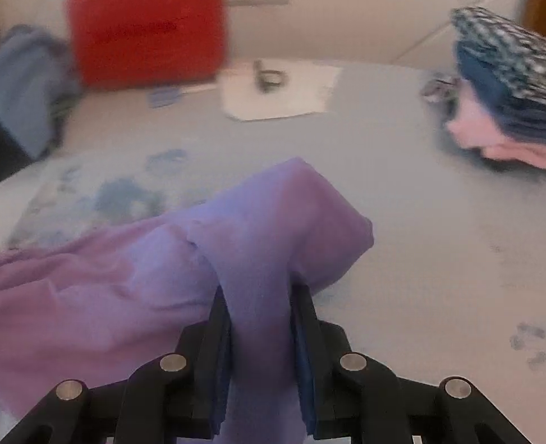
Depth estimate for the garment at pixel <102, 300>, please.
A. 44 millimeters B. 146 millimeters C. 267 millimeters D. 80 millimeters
B. 146 millimeters
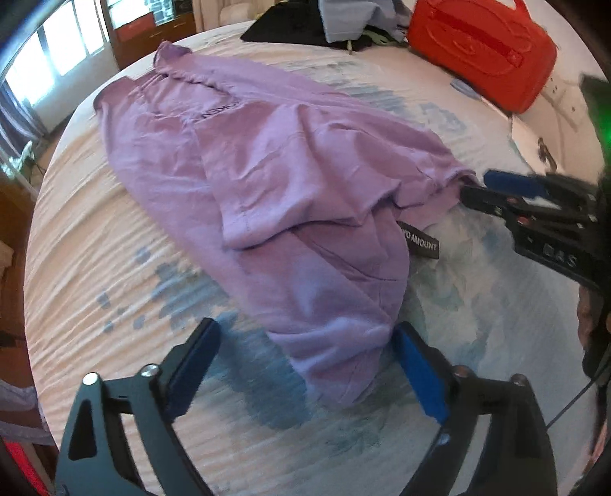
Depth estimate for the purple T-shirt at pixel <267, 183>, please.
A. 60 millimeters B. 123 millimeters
B. 123 millimeters
